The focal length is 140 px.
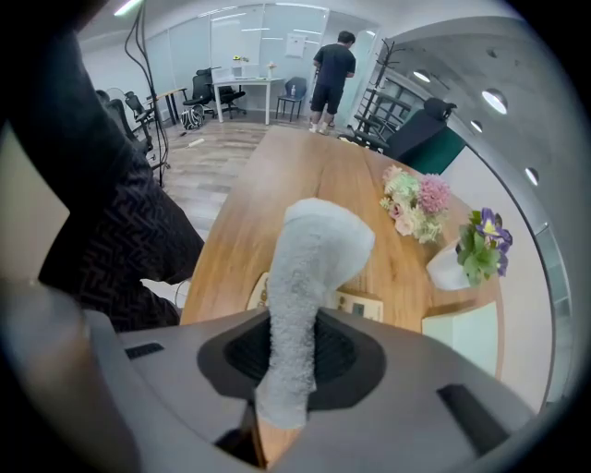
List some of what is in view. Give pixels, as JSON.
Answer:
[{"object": "cloth", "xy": [314, 255]}, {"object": "calculator", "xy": [357, 306]}]

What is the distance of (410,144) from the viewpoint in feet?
2.512
